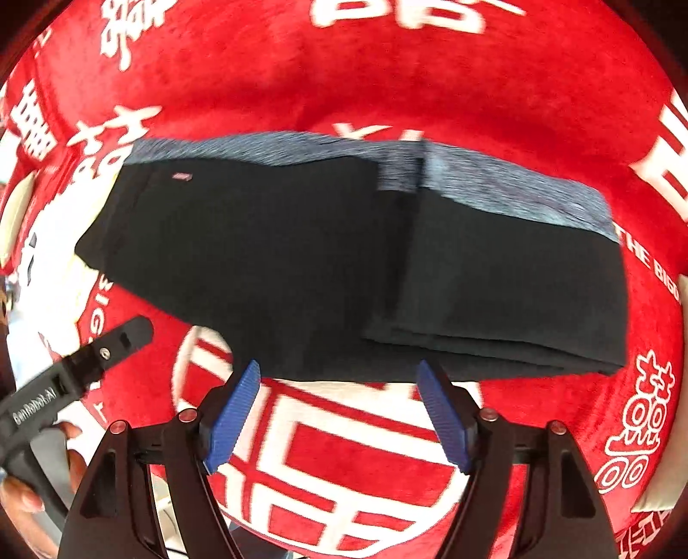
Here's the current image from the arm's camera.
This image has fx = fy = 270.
farther object (the white emblem near column 344, row 450 | the pants near column 300, row 266): The pants.
line length the point at column 220, row 334 to the red blanket near column 430, row 73: 0.288 m.
closest to lens, the grey patterned waistband near column 516, row 192 or the point at column 538, row 296: The point at column 538, row 296.
